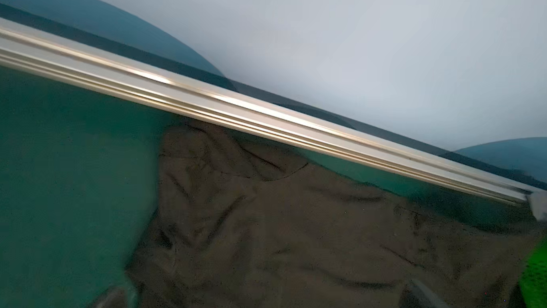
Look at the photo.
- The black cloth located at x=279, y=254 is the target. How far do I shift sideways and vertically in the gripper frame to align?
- Move 27mm to the right and 203mm down.
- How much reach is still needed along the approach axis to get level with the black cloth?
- Still 182mm.
